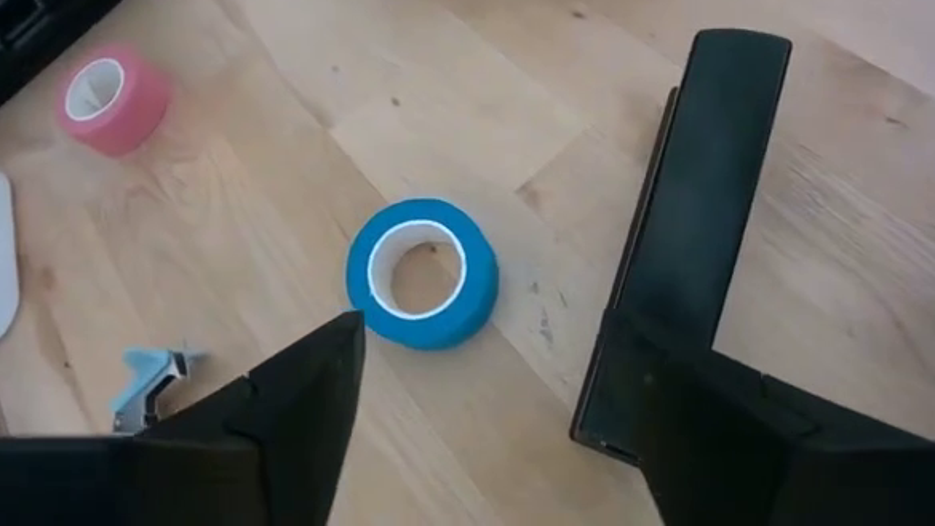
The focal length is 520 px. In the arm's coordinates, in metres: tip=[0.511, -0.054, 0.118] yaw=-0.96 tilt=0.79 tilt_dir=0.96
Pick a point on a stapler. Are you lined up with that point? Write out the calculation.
Stapler: pixel (684, 255)
Where the gripper would land, going straight down: (547, 385)
Gap right in the picture: about 0.052 m
Gap up in the picture: about 0.034 m
Picture right, in the arm's axes = (cos(yaw), sin(yaw)) = (cos(-0.96), sin(-0.96)) = (0.574, -0.819)
Picture up, in the arm's axes = (-sin(yaw), cos(yaw)) = (0.819, 0.574)
Move = gap right * picture right + gap up * picture up = 0.052 * (0.574, -0.819) + 0.034 * (0.819, 0.574) = (0.058, -0.023) m
Target = tip + move = (0.511, -0.054) + (0.058, -0.023) = (0.569, -0.077) m
Distance to move = sqrt(0.058^2 + (-0.023)^2) = 0.062 m
Lined up (within 0.02 m)? 0.062 >= 0.02, so no
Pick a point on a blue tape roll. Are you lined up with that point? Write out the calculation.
Blue tape roll: pixel (421, 270)
Where the gripper would land, going straight down: (547, 385)
Gap right in the picture: about -0.052 m
Gap up in the picture: about 0.053 m
Picture right, in the arm's axes = (cos(yaw), sin(yaw)) = (cos(-0.96), sin(-0.96)) = (0.574, -0.819)
Picture up, in the arm's axes = (-sin(yaw), cos(yaw)) = (0.819, 0.574)
Move = gap right * picture right + gap up * picture up = -0.052 * (0.574, -0.819) + 0.053 * (0.819, 0.574) = (0.014, 0.073) m
Target = tip + move = (0.511, -0.054) + (0.014, 0.073) = (0.525, 0.019) m
Distance to move = sqrt(0.014^2 + 0.073^2) = 0.074 m
Lined up (within 0.02 m)? 0.074 >= 0.02, so no
